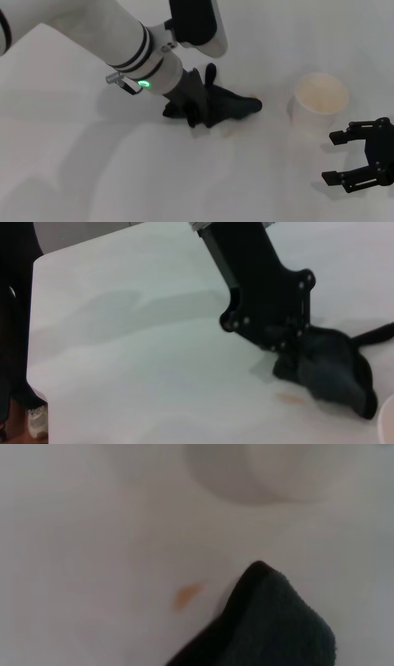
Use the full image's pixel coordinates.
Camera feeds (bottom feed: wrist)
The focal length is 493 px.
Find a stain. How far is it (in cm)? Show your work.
Position in the image: (187, 594)
Endpoints: (172, 609), (196, 583)
Size in the image = √((196 − 172)² + (609 − 583)²) = 35 px
Real size ≈ 1.6 cm
Depth = focal length × real size / size in the image = 493 × 1.6 / 35 = 22.5 cm
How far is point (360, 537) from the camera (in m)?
0.235
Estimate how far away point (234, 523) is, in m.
0.244
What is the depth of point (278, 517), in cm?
24.3
